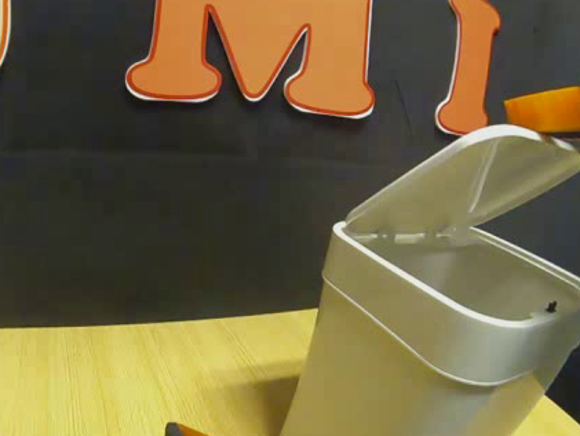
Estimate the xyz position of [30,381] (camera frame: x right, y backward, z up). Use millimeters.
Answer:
(-300, -437, -234)

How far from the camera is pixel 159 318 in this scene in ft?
2.07

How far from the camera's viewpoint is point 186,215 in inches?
22.67

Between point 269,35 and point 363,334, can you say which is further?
point 269,35

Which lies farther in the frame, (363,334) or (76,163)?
(76,163)

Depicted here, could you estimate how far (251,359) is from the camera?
616 millimetres

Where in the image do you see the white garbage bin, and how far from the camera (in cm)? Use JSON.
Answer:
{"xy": [429, 373], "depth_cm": 27.1}

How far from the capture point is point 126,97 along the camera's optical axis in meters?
0.47

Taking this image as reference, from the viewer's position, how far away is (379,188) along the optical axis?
709 millimetres

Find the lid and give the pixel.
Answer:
(477, 177)

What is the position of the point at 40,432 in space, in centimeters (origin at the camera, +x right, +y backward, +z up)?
(-24.3, -36.7, -26.9)

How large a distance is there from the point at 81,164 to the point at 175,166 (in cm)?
11.8

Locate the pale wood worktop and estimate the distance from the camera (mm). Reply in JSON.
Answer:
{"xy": [43, 387], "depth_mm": 435}

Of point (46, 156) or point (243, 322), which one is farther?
point (243, 322)

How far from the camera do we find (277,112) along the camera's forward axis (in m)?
0.58

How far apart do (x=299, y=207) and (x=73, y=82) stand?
1.198 feet

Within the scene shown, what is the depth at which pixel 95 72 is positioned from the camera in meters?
0.44

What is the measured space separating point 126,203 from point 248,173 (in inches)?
6.82

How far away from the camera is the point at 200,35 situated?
1.576ft

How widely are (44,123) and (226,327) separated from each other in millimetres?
441
